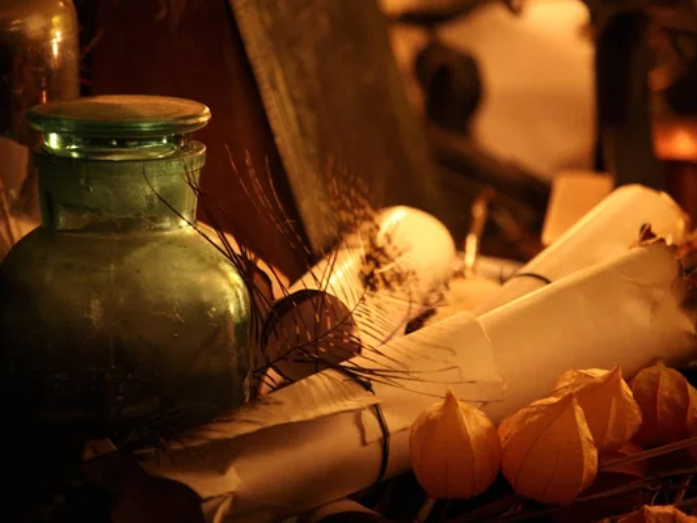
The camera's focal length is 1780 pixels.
How wide should I open the fingers to get around the orange physalis husk at (453, 450)? Round it. Write numbers in words.
four centimetres

Estimate, in the real 3D scene, the distance from the orange physalis husk at (453, 450) to the glass jar at (118, 279). Round it. Write numbers in words.
sixteen centimetres

What's the overall length of the bottle neck? Round it. Write numbers in words.
seven centimetres

